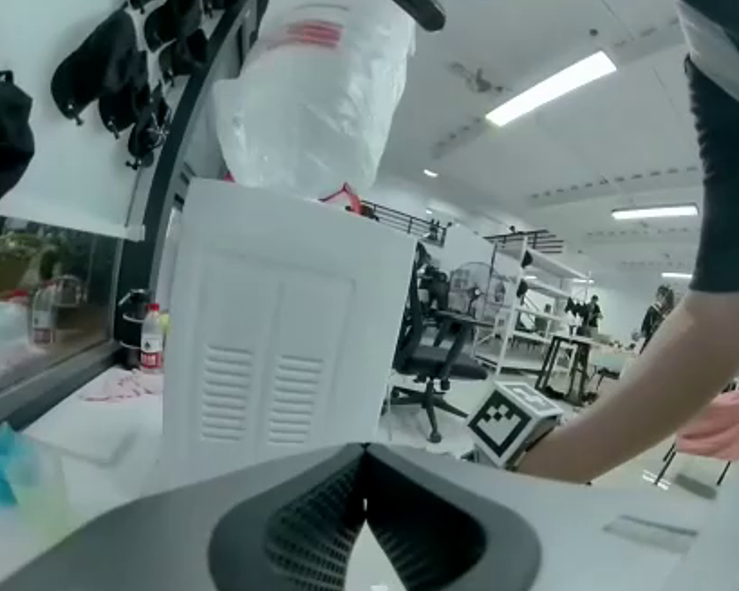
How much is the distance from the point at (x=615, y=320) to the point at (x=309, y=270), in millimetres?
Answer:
6175 mm
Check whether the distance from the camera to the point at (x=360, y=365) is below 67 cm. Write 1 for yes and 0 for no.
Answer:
1
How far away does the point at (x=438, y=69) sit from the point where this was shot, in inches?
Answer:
83.4 in
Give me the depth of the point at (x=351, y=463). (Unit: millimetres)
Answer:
89 mm
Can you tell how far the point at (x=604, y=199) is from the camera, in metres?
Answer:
3.187 m
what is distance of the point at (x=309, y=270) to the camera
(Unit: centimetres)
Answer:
28.9 cm
